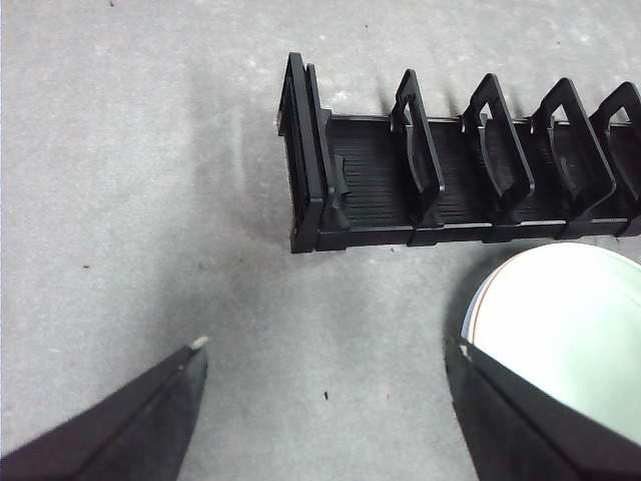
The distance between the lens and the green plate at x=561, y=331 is 357 millimetres.
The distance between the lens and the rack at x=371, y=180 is 375 millimetres.
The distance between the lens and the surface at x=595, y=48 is 519 millimetres.
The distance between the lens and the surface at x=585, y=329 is 362 millimetres.
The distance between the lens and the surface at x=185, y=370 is 105 millimetres.
